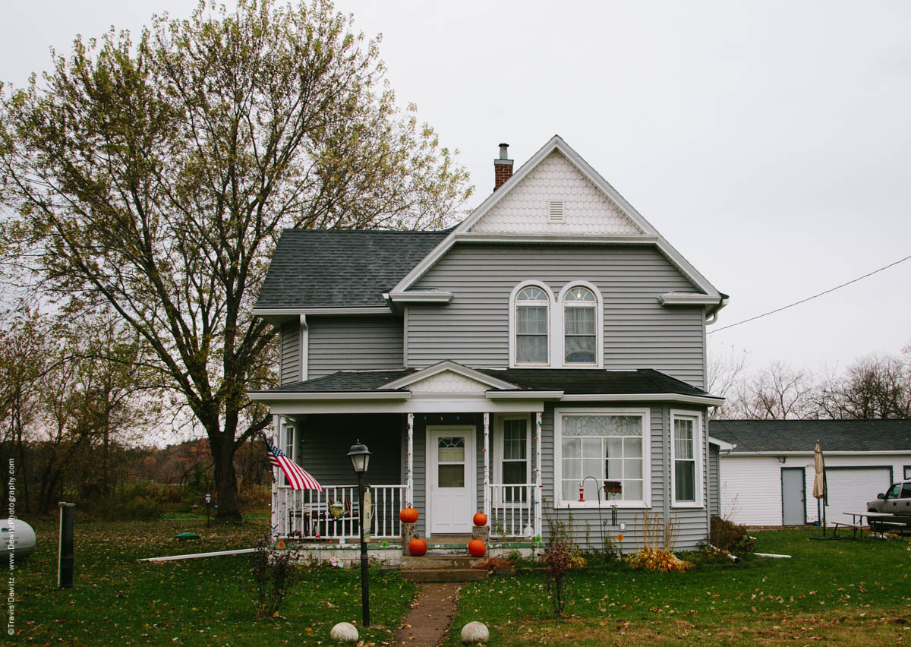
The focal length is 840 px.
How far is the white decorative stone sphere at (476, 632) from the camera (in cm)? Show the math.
Edges: (460, 633), (489, 632)
Real size ≈ 31.1 cm
Apparent size = √((489 - 460)² + (633 - 632)²) = 29 px
Distance from the camera = focal length · real size / apparent size = 840 · 31.1 / 29 = 900.8 cm
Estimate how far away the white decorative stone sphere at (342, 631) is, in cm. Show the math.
Edges: (330, 632), (358, 632)
Real size ≈ 30.6 cm
Apparent size = 358 - 330 = 28 px
Distance from the camera = focal length · real size / apparent size = 840 · 30.6 / 28 = 918.0 cm
